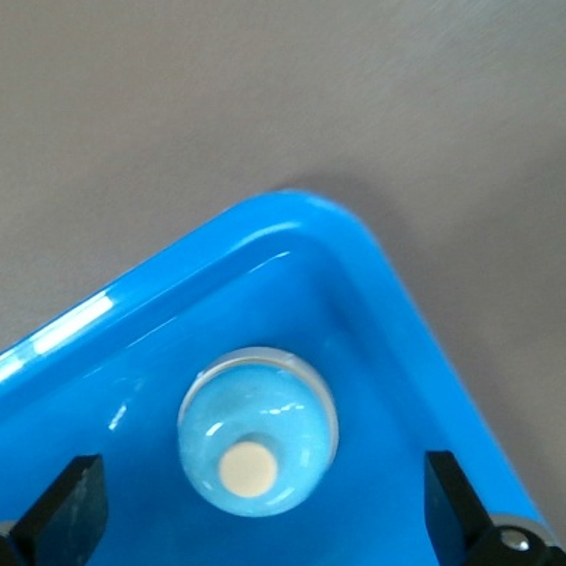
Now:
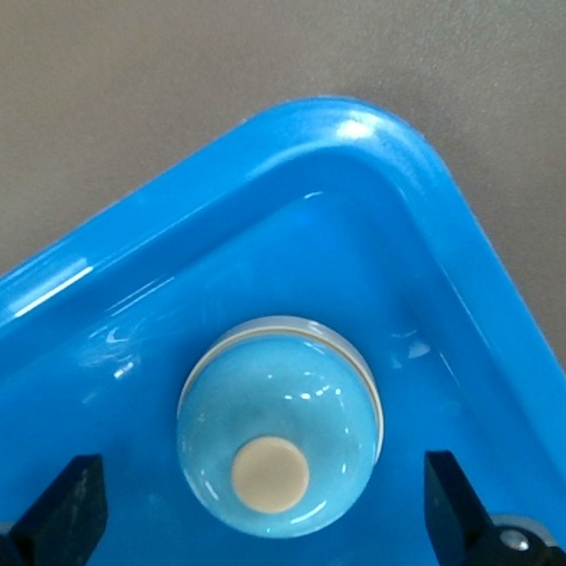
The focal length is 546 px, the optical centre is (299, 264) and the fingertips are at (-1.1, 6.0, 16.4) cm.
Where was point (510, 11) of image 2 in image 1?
[433, 112]
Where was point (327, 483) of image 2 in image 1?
[292, 474]
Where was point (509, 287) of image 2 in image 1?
[423, 327]
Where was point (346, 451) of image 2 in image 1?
[306, 451]
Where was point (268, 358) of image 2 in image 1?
[246, 383]
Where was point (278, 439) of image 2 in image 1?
[253, 443]
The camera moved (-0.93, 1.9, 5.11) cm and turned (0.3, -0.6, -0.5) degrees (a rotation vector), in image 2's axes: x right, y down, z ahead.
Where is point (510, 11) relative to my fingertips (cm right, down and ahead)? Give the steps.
Same point in image 1: (433, 112)
Lens distortion: small
With the camera's turn undone = (433, 112) rotated by (-0.3, 0.6, 0.5) degrees = (440, 116)
Disparity in y = 116 − 11 = 105 px
Pixels from centre = 116 − 264 = -148 px
Depth = (focal length × move down − pixels from centre × move ahead) / disparity = (546 × 1.9 − (-148) × 5.11) / 105 = (1037.4 − (-756.28)) / 105 = 1793.68 / 105 = 17.1 cm
Right of the camera = (x − centre x) × depth / focal length = (510 − 299) × 17.1 / 546 = 6.6 cm
Down from the camera = (y − centre y) × depth / focal length = (11 − 264) × 17.1 / 546 = -7.9 cm
Offset = (right, down, depth) − fingertips = (6.6, -7.9, 17.1) − (-1.1, 6.0, 16.4) = (7.7, -13.9, 0.7) cm
Between the fingers? no
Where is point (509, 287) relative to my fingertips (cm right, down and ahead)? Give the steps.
Same point in image 1: (423, 327)
Lens distortion: small
With the camera's turn undone = (423, 327) rotated by (-0.3, 0.6, 0.5) degrees = (429, 331)
Disparity in x = 429 − 509 = -80 px
Pixels from centre = 429 − 299 = 130 px
Depth = (focal length × move right − pixels from centre × move ahead) / disparity = (546 × (-0.93) − 130 × 5.11) / (-80) = (-507.78 − 664.3) / (-80) = -1172.08 / (-80) = 14.7 cm
Right of the camera = (x − centre x) × depth / focal length = (509 − 299) × 14.7 / 546 = 5.7 cm
Down from the camera = (y − centre y) × depth / focal length = (287 − 264) × 14.7 / 546 = 0.6 cm
Offset = (right, down, depth) − fingertips = (5.7, 0.6, 14.7) − (-1.1, 6.0, 16.4) = (6.8, -5.4, -1.7) cm
Between the fingers? no
